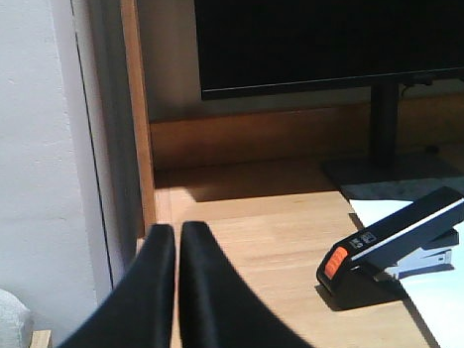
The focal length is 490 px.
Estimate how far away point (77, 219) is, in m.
0.56
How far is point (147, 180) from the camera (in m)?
0.56
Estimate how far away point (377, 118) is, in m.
0.70
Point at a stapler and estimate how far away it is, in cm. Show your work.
Location: (361, 272)
Opposite edges: (328, 292), (454, 225)
Apparent span = √((454 - 328)² + (292 - 225)²) = 143 px
True span ≈ 13.0 cm
Depth = focal length · true span / apparent span = 490 · 13.0 / 143 = 44.5 cm
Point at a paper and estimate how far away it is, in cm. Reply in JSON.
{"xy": [460, 303], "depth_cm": 43.0}
